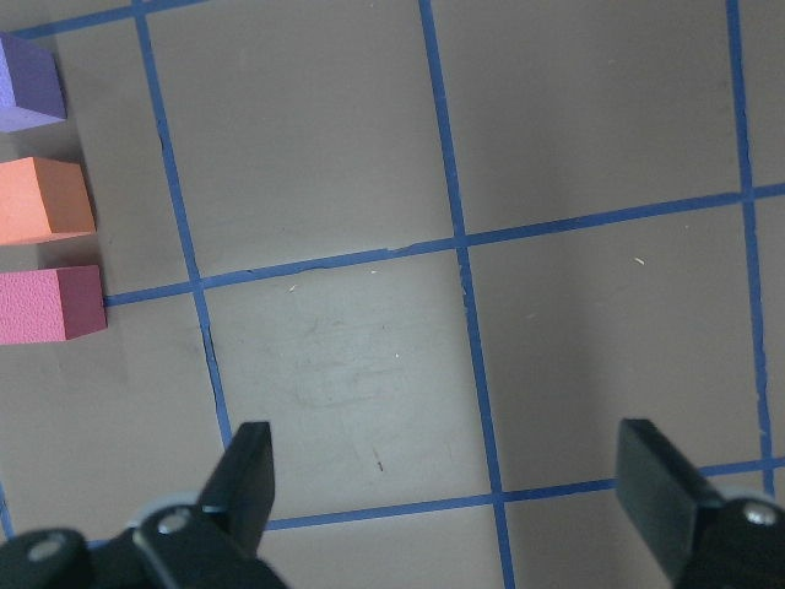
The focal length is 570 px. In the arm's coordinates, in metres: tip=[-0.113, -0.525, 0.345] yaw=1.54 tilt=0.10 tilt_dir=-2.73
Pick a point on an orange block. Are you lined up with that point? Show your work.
Orange block: pixel (44, 203)
Going straight down, the gripper lands at: (442, 290)
Gap right in the picture ≈ -0.315 m
Gap up in the picture ≈ 0.079 m
Picture right, in the arm's axes = (cos(yaw), sin(yaw)) = (cos(1.54), sin(1.54)) = (0.031, 1.000)
Picture up, in the arm's axes = (-sin(yaw), cos(yaw)) = (-1.000, 0.031)
Move = gap right * picture right + gap up * picture up = -0.315 * (0.031, 1.000) + 0.079 * (-1.000, 0.031) = (-0.089, -0.313) m
New position = tip + move = (-0.113, -0.525) + (-0.089, -0.313) = (-0.202, -0.838) m
Length of the move = sqrt((-0.089)^2 + (-0.313)^2) = 0.325 m
Lined up (within 0.02 m)? 0.325 >= 0.02, so no
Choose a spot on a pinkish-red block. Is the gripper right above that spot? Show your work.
Pinkish-red block: pixel (47, 306)
Going straight down, the gripper lands at: (442, 290)
Gap right in the picture ≈ -0.318 m
Gap up in the picture ≈ -0.003 m
Picture right, in the arm's axes = (cos(yaw), sin(yaw)) = (cos(1.54), sin(1.54)) = (0.031, 1.000)
Picture up, in the arm's axes = (-sin(yaw), cos(yaw)) = (-1.000, 0.031)
Move = gap right * picture right + gap up * picture up = -0.318 * (0.031, 1.000) + (-0.003) * (-1.000, 0.031) = (-0.007, -0.318) m
New position = tip + move = (-0.113, -0.525) + (-0.007, -0.318) = (-0.120, -0.843) m
Length of the move = sqrt((-0.007)^2 + (-0.318)^2) = 0.318 m
Lined up (within 0.02 m)? 0.318 >= 0.02, so no
